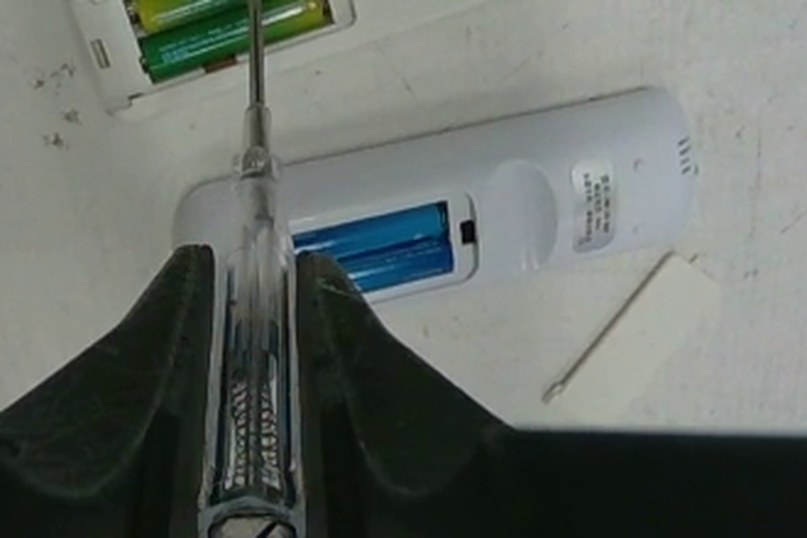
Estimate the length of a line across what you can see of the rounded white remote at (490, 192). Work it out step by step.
Real size ≈ 4.1 cm
Endpoints: (476, 126), (508, 276)
Size in the image = √((508 − 476)² + (276 − 126)²) = 153 px
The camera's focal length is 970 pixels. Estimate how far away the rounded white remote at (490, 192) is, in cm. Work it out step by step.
Depth = focal length × real size / size in the image = 970 × 4.1 / 153 = 26.0 cm
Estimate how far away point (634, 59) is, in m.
0.27
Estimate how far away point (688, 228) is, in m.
0.29
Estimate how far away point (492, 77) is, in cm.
26.1
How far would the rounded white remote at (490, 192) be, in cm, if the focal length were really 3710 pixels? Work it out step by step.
Depth = focal length × real size / size in the image = 3710 × 4.1 / 153 = 99.4 cm
